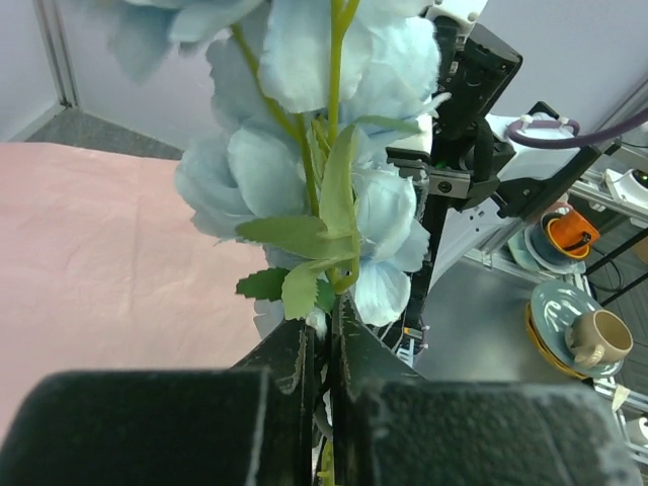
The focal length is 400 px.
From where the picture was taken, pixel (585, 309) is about 86.5cm away.
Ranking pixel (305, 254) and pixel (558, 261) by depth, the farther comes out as pixel (558, 261).
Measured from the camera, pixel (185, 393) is 3.3cm away.
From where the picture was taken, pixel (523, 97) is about 67.9cm away.
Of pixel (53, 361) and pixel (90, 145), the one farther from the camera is pixel (90, 145).
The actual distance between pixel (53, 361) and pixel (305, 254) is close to 60.8cm.
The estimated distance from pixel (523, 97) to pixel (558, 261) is 45.3cm.
